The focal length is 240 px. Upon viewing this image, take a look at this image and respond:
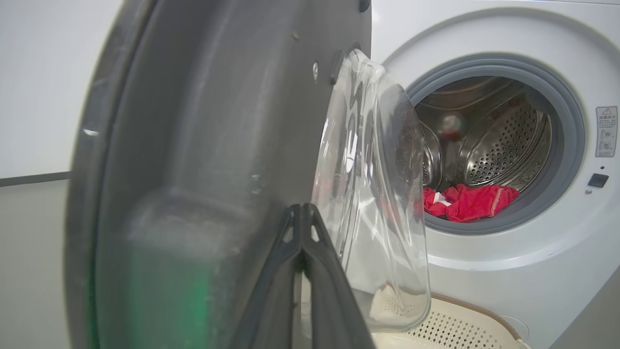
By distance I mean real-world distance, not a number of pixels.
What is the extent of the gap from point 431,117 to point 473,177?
228mm

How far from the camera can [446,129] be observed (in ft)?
2.371

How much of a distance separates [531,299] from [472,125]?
1.495 feet

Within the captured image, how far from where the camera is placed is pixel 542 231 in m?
0.415

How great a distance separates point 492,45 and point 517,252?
1.249ft

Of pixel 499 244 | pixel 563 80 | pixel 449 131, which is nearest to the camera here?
pixel 563 80

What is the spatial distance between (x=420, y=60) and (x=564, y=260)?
437 mm

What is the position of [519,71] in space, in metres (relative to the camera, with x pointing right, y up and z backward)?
(0.319, 0.148, -0.347)

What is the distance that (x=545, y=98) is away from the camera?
361mm

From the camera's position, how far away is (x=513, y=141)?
25.74 inches

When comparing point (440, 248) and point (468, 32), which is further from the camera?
point (440, 248)

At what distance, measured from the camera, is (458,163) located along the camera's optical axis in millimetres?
744

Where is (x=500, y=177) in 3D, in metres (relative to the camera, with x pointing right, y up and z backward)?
(0.561, -0.027, -0.684)

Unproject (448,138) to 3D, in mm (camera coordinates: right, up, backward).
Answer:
(433, 93, -732)

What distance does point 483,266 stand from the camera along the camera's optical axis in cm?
46.8

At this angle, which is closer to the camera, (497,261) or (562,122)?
(562,122)

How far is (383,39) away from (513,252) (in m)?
0.468

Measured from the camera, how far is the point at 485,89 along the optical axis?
621 mm

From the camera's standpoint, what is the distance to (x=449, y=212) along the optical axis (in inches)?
18.91

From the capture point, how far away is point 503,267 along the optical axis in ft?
1.477

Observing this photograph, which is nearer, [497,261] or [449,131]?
[497,261]

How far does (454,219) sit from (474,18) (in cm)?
36.0

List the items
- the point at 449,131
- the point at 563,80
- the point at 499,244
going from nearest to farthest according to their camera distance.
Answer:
1. the point at 563,80
2. the point at 499,244
3. the point at 449,131
